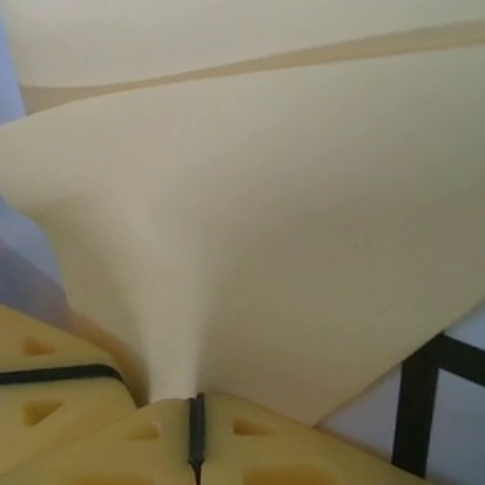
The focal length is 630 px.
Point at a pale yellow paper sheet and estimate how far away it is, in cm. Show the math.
Position in the image: (272, 232)
Endpoints: (329, 65), (369, 383)
Apparent size = √((369 - 329)² + (383 - 65)²) = 321 px
True size ≈ 3.5 cm
Depth = focal length × true size / apparent size = 630 × 3.5 / 321 = 6.9 cm
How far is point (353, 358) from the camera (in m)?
0.07
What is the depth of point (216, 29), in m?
0.07
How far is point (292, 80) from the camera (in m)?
0.07
